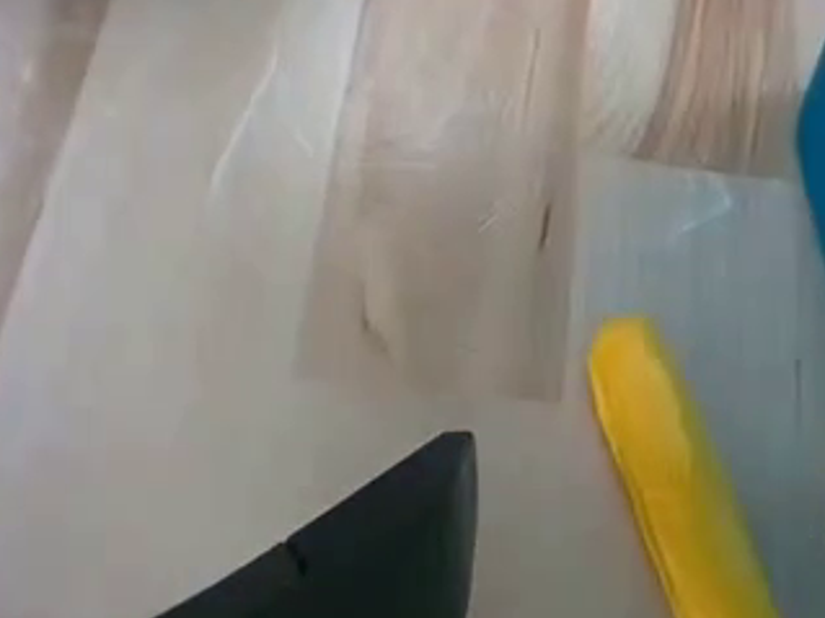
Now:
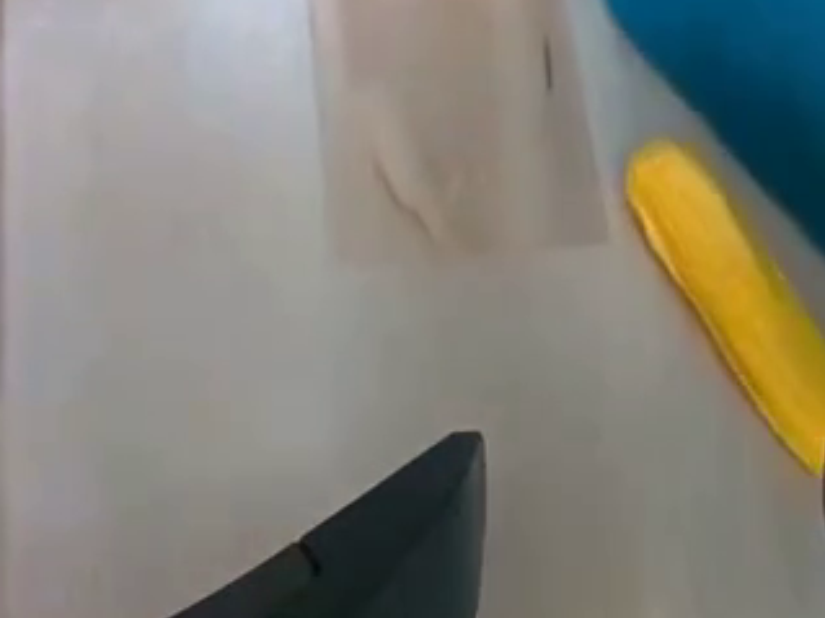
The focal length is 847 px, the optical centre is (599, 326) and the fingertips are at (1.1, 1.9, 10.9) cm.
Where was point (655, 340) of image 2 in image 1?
[590, 515]
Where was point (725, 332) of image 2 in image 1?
[655, 535]
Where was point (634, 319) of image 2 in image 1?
[573, 486]
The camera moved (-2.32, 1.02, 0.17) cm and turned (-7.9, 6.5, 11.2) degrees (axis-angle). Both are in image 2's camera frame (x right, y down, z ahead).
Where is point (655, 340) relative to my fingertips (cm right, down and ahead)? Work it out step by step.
In image 1: (590, 515)
Lens distortion: small
With the camera's turn undone = (590, 515) rotated by (7.9, -6.5, -11.2) degrees = (520, 404)
Shift in x = 520 - 655 = -135 px
Pixels from centre = 520 - 599 = -79 px
Depth = (focal length * move right - pixels from centre * move ahead) / shift = (847 * (-2.32) - (-79) * 0.17) / (-135) = (-1965.04 - (-13.43)) / (-135) = -1951.61 / (-135) = 14.5 cm
Right of the camera = (x - centre x) * depth / focal length = (655 - 599) * 14.5 / 847 = 1.0 cm
Down from the camera = (y - centre y) * depth / focal length = (340 - 326) * 14.5 / 847 = 0.2 cm
Offset = (right, down, depth) - fingertips = (1.0, 0.2, 14.5) - (1.1, 1.9, 10.9) = (-0.1, -1.7, 3.6) cm
Is that point where the fingertips would close? no
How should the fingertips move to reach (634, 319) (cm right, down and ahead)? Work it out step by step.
In image 1: (573, 486)
Lens distortion: small
With the camera's turn undone = (573, 486) rotated by (7.9, -6.5, -11.2) degrees = (498, 380)
Shift in x = 498 - 634 = -136 px
Pixels from centre = 498 - 599 = -101 px
Depth = (focal length * move right - pixels from centre * move ahead) / shift = (847 * (-2.32) - (-101) * 0.17) / (-136) = (-1965.04 - (-17.17)) / (-136) = -1947.87 / (-136) = 14.3 cm
Right of the camera = (x - centre x) * depth / focal length = (634 - 599) * 14.3 / 847 = 0.6 cm
Down from the camera = (y - centre y) * depth / focal length = (319 - 326) * 14.3 / 847 = -0.1 cm
Offset = (right, down, depth) - fingertips = (0.6, -0.1, 14.3) - (1.1, 1.9, 10.9) = (-0.5, -2.0, 3.4) cm
Is that point where the fingertips would close? no
